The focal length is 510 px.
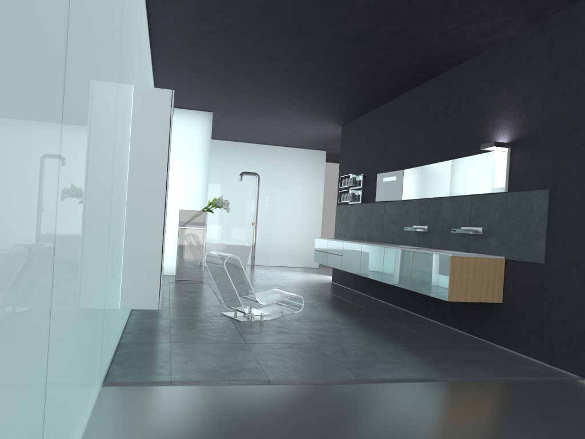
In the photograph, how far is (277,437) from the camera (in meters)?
3.12

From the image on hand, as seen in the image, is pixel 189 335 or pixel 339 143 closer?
pixel 189 335

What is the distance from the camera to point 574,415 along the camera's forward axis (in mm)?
3873

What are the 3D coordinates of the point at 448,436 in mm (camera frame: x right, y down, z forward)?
(1020, 1343, 3306)

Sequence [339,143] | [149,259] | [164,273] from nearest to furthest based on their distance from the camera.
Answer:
[149,259] → [164,273] → [339,143]

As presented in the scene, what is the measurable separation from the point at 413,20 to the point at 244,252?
9527 mm

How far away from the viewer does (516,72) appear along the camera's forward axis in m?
6.12

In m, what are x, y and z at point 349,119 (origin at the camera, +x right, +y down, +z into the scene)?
(1.30, -2.51, 11.49)

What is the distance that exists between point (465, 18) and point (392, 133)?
12.2 feet

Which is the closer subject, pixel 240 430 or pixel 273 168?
pixel 240 430

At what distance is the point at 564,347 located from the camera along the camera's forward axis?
16.8 ft

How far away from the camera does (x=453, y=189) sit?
23.7 ft

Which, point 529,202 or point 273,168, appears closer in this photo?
point 529,202

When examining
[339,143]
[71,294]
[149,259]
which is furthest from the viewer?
[339,143]

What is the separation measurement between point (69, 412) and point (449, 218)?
236 inches

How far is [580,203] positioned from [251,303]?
196 inches

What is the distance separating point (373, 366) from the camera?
482 centimetres

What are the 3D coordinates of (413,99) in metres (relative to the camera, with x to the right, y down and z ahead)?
(2.08, -2.25, 8.72)

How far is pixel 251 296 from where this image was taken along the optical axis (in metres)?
6.80

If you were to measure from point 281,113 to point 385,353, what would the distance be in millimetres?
7213

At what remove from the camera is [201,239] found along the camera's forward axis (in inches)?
425

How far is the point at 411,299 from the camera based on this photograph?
27.4 ft

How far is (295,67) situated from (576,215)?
4.70 metres
